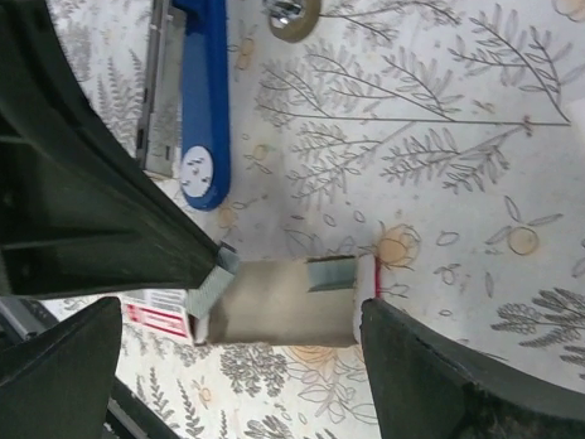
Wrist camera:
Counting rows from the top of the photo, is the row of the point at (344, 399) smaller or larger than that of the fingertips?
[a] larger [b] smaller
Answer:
a
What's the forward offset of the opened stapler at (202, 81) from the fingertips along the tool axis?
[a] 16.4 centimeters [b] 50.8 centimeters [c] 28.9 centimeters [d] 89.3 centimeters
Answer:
a
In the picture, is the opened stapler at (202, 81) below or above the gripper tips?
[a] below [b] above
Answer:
b
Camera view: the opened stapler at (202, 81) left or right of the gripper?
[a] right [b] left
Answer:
b
